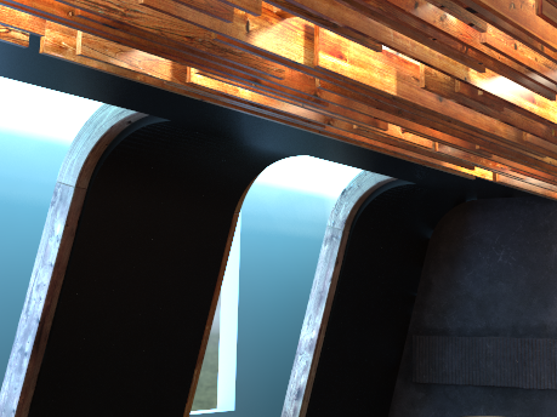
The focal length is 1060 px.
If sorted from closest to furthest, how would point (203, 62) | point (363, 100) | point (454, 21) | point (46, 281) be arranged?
point (454, 21), point (203, 62), point (363, 100), point (46, 281)

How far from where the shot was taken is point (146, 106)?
6.09 metres

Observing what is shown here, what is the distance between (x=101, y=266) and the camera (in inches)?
280

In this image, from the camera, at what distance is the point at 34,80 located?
18.0ft

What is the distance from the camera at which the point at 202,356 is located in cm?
825

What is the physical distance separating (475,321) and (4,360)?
4.68m

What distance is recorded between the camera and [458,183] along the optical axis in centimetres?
921

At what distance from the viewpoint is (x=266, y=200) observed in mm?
10601

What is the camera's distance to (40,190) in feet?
26.7

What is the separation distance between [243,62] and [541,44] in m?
1.26

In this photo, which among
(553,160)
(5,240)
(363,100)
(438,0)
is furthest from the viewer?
(5,240)

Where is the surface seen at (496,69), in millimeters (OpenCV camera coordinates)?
(937, -593, 4507)

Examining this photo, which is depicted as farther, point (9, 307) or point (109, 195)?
point (9, 307)

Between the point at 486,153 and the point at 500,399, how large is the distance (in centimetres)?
414

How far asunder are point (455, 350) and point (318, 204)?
2.10 metres

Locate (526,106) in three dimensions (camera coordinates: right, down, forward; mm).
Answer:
(1250, -516, 5327)

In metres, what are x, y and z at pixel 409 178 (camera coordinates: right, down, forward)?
(1.10, -0.25, 8.95)

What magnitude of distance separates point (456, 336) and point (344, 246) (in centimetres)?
178

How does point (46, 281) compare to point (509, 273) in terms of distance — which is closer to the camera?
point (46, 281)

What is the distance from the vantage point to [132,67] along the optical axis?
465 cm

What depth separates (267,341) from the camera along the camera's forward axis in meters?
10.5

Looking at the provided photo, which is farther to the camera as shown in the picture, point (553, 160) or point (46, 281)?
point (553, 160)

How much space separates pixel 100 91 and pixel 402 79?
65.8 inches
